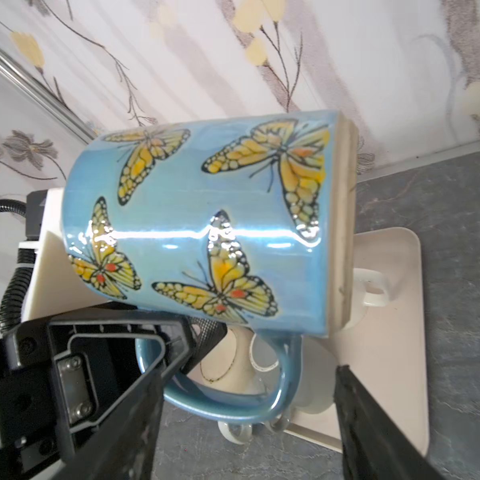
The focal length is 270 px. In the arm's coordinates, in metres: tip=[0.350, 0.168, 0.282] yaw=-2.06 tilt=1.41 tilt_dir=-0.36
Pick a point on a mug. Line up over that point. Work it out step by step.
Mug: at (207, 224)
Going straight down, the gripper lands at: (287, 410)
Offset right in the image: about 0.020 m, ignoring height (the point only appears left of the landing spot because of the viewpoint)
Offset up in the image: about 0.026 m
Image right, in the arm's axes = (cos(yaw), sin(yaw)) = (cos(-2.06), sin(-2.06)) = (-0.470, -0.883)
Image up, in the arm's axes = (-sin(yaw), cos(yaw)) = (0.883, -0.470)
Move = offset right * image right + offset up * image up = 0.020 * (-0.470, -0.883) + 0.026 * (0.883, -0.470) = (0.014, -0.030) m
New position = tip + move = (0.350, 0.168) + (0.014, -0.030) = (0.364, 0.138) m
Length of the move = sqrt(0.014^2 + (-0.030)^2) = 0.033 m
Lined up already (within 0.02 m)? 0.033 >= 0.02, so no
